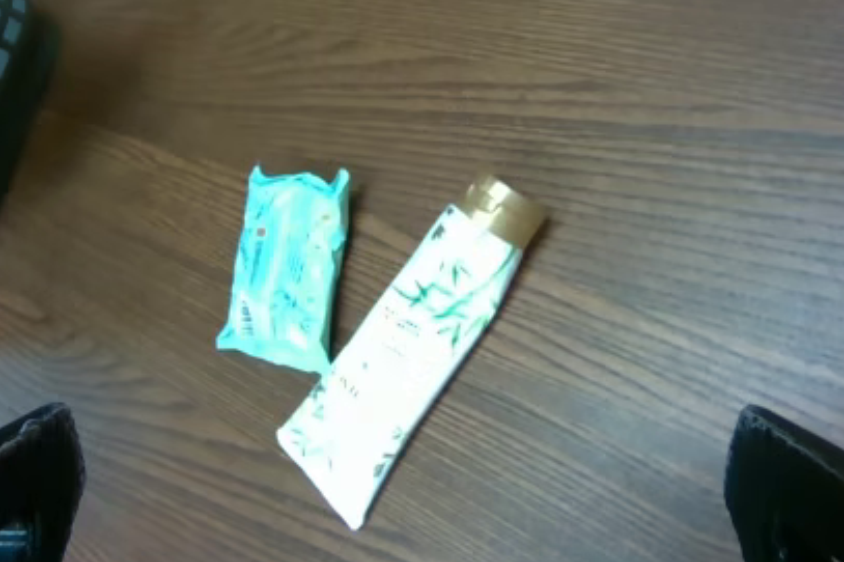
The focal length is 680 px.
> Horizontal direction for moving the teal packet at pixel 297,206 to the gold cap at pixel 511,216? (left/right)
right
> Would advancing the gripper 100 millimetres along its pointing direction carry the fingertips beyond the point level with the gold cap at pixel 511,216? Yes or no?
no
